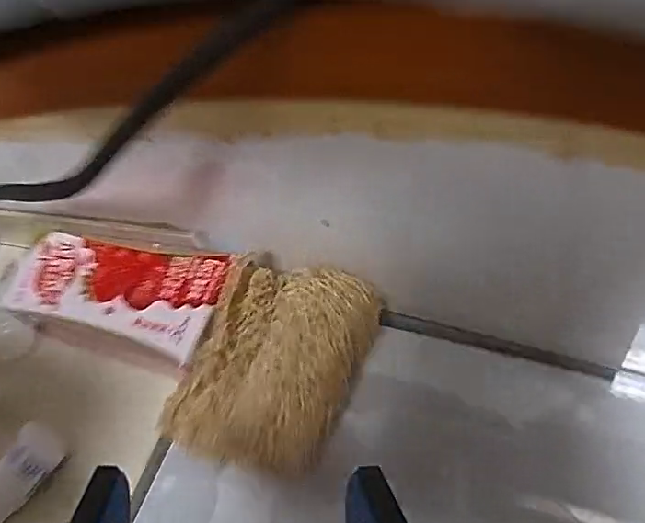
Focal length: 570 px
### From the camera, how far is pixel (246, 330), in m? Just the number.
0.205

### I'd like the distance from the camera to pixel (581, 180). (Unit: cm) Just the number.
12.8

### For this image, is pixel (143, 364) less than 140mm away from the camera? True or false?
false

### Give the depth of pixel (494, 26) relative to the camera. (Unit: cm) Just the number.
10.0

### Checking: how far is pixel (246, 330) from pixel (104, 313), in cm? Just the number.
7.1

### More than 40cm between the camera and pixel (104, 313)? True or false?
false

